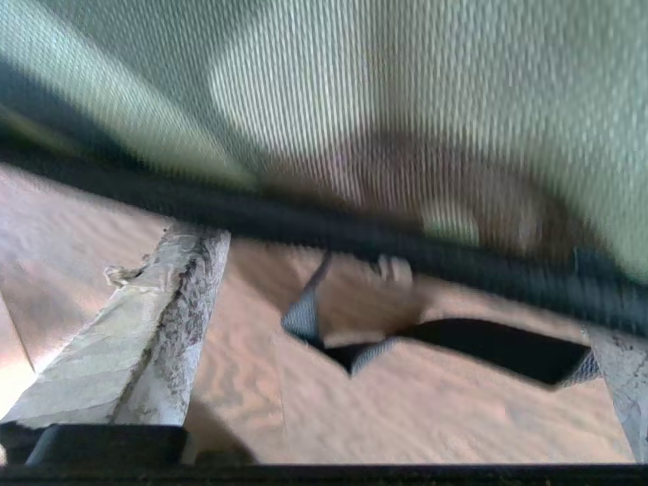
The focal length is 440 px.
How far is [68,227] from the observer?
43.8 cm

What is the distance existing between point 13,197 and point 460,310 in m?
0.469

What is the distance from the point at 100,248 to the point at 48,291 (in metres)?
0.148

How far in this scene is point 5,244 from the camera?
0.525 m

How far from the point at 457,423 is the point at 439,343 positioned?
0.221ft

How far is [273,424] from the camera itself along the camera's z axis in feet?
1.267

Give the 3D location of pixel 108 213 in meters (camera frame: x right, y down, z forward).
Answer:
(-0.188, -0.026, 0.393)

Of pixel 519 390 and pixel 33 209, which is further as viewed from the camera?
pixel 33 209

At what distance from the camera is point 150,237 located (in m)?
0.373

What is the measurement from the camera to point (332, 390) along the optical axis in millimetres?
328

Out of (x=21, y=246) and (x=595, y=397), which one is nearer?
(x=595, y=397)

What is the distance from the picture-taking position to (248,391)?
1.266 feet

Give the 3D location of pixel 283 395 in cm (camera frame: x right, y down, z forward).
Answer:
(-3.3, 12.6, 36.2)

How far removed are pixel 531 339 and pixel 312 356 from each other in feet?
0.537

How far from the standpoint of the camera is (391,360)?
286 millimetres

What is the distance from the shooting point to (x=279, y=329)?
0.332 m

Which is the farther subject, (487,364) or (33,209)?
(33,209)
